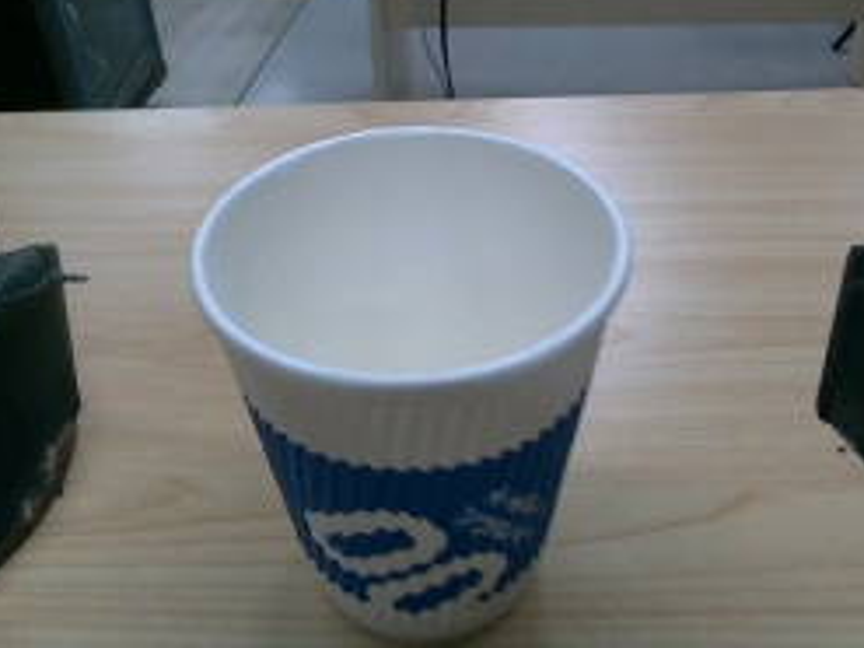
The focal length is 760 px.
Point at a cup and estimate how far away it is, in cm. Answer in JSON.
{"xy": [414, 253], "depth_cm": 17.8}
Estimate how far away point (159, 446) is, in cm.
21.8
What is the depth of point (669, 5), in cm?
140.0
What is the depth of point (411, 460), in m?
0.12
